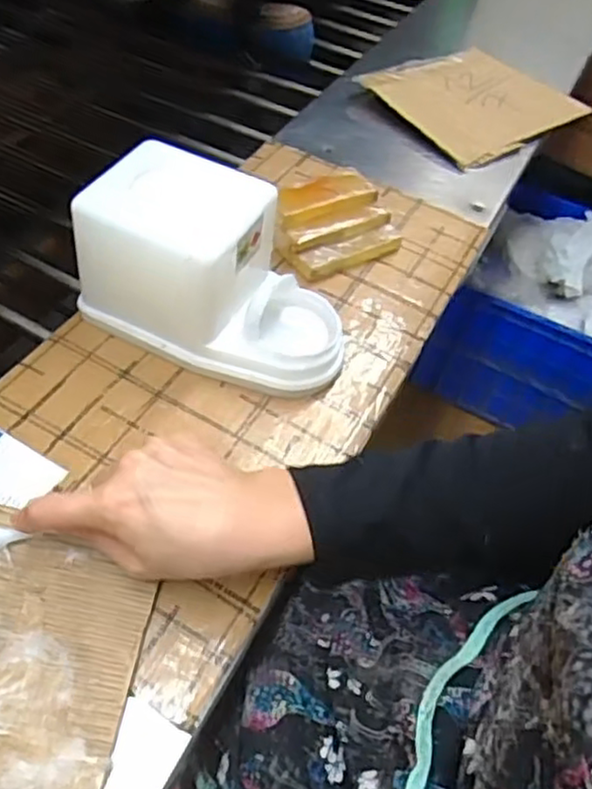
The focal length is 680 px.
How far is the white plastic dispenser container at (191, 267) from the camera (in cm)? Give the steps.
Endpoints: (72, 225), (342, 327)
Actual size ≈ 20.1 cm
Size in pixels = √((342 - 72)² + (327 - 225)²) = 289 px
Depth = focal length × actual size / size in pixels = 680 × 20.1 / 289 = 47.3 cm
